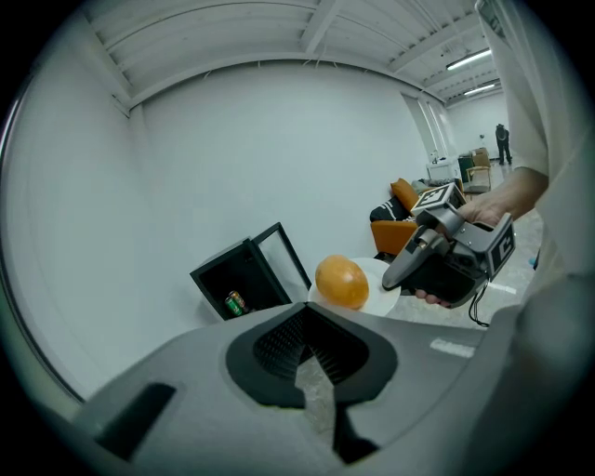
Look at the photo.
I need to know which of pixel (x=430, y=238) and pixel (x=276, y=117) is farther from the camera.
pixel (x=276, y=117)

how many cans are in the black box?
there's one can that i can see in it.

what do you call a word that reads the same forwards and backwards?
a palindrome

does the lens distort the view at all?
yes, it's a fisheye view with curved lines and dark corners.

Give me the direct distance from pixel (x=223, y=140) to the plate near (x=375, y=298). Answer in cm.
142

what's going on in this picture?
a fisheye view from a gripper shows a round orange object by a white plate, a small open black box with a can inside, and someone holding another gripper device in a white-walled room.

